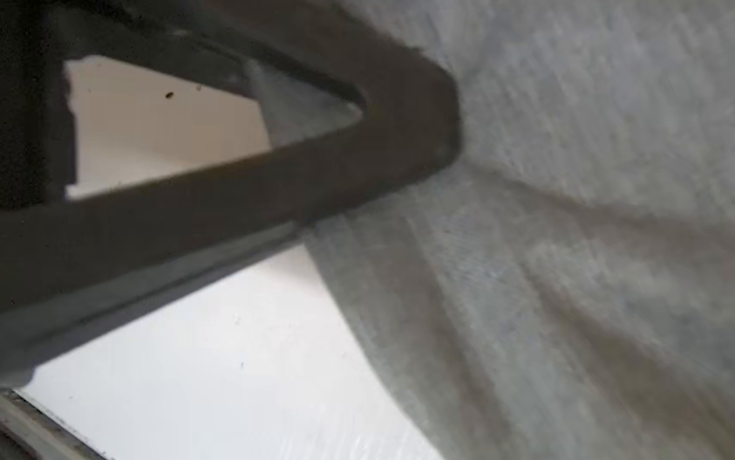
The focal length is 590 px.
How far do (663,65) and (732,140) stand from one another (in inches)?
0.60

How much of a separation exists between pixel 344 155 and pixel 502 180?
0.083ft

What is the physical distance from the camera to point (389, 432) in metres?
0.173

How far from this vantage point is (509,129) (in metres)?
0.098

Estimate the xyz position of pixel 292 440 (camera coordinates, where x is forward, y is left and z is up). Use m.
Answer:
(0.197, 0.022, -0.064)

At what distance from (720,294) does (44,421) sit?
296mm

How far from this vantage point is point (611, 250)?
0.275ft

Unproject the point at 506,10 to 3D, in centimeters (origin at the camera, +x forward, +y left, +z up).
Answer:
(9.9, -2.4, 3.3)

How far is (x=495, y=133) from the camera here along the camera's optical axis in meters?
0.099

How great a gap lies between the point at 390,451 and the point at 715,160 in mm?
123

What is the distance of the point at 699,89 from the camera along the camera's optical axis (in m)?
0.082

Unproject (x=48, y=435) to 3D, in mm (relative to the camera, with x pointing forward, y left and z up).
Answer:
(286, 129, -84)

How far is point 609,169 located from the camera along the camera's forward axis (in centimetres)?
8.8

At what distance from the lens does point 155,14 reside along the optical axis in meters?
0.102

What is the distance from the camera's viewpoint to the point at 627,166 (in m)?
0.087

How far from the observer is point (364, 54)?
9.6 centimetres

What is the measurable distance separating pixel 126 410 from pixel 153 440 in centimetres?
2.1
